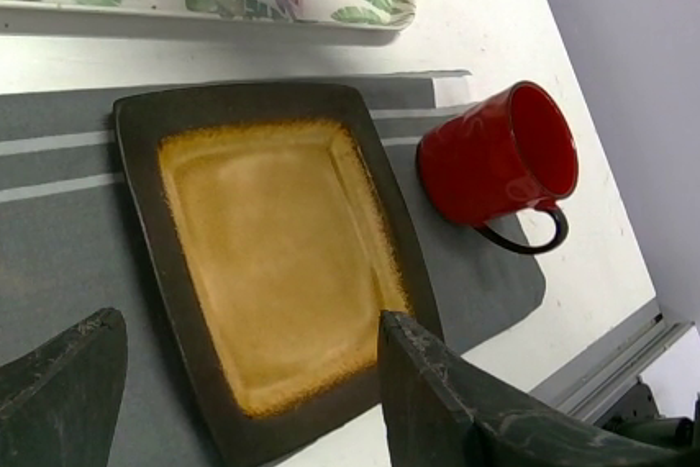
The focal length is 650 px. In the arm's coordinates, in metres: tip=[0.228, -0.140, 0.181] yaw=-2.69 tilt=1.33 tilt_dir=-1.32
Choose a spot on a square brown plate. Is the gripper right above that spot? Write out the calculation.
Square brown plate: at (269, 262)
Going straight down, the gripper lands at: (12, 403)
Gap right in the image: about 0.128 m
Gap up in the image: about 0.090 m
Image right, in the arm's axes = (cos(yaw), sin(yaw)) = (cos(-2.69), sin(-2.69)) = (-0.900, -0.436)
Image up, in the arm's axes = (-sin(yaw), cos(yaw)) = (0.436, -0.900)
Move = gap right * image right + gap up * image up = 0.128 * (-0.900, -0.436) + 0.090 * (0.436, -0.900) = (-0.076, -0.137) m
Goal = tip + move = (0.228, -0.140) + (-0.076, -0.137) = (0.152, -0.277) m
Distance to move = sqrt((-0.076)^2 + (-0.137)^2) = 0.157 m
Lined up (within 0.02 m)? 0.157 >= 0.02, so no
